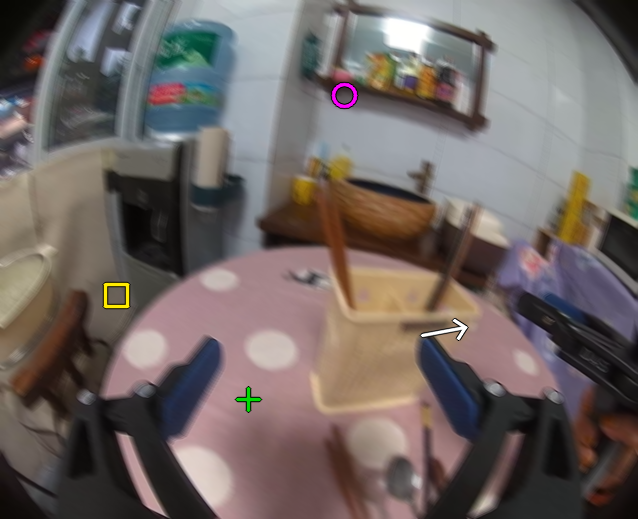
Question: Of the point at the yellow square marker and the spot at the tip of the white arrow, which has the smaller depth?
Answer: The spot at the tip of the white arrow.

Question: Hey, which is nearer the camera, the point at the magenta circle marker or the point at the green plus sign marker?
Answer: The point at the green plus sign marker.

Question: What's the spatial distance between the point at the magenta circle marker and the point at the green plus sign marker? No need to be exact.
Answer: ~116 centimeters.

